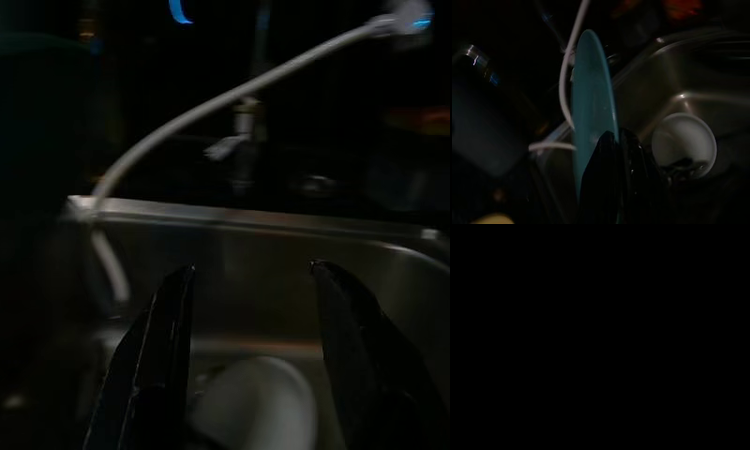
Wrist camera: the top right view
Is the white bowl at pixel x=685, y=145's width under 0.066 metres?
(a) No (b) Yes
(a)
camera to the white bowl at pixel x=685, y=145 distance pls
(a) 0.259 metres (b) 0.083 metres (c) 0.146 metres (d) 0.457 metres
(d)
